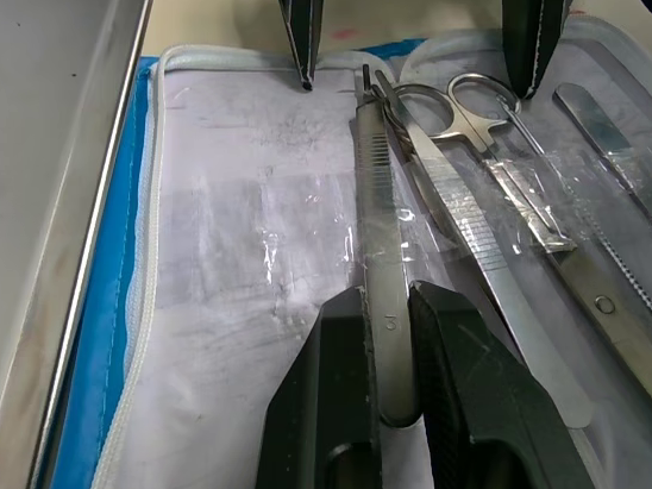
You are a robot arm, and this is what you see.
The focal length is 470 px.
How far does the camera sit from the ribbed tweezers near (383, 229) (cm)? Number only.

12.3

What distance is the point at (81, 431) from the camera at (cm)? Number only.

10.4

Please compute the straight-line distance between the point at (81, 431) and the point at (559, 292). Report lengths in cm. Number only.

11.9

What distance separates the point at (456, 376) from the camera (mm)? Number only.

65

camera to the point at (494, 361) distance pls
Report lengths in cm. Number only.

6.8

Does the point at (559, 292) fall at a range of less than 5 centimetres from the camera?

nope

